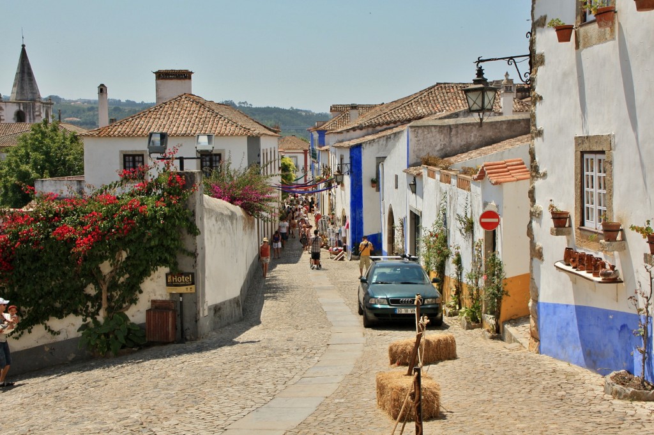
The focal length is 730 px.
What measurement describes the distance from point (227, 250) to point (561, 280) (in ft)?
29.3

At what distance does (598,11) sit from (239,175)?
16.1m

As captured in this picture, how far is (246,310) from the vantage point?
19.0 meters

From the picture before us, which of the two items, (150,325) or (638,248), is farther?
(150,325)

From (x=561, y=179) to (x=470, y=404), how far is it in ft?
12.6

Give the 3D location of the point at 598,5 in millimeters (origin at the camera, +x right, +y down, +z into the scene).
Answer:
(3244, -2531, 8664)

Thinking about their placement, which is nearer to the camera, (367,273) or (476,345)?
(476,345)

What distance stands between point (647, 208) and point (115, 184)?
10.4 metres

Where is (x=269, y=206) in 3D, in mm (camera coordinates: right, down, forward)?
(-1847, -351, 23453)

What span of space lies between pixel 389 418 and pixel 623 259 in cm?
338

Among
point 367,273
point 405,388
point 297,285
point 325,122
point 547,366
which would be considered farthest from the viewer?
point 325,122

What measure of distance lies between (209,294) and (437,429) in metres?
8.42

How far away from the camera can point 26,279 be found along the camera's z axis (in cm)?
1327

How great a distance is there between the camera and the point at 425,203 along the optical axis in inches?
838

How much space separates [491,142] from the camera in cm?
2522

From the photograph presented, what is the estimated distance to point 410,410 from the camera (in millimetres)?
7648

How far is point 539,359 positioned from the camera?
34.4ft

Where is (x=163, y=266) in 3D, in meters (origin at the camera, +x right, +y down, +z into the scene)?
(-3.14, 0.94, 13.91)

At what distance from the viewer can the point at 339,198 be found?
4184 cm

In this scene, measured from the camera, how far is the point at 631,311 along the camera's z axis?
849 cm

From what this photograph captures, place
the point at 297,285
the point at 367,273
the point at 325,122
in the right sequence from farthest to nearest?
the point at 325,122 > the point at 297,285 > the point at 367,273

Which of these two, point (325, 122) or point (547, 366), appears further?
point (325, 122)

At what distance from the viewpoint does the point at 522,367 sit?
993 centimetres
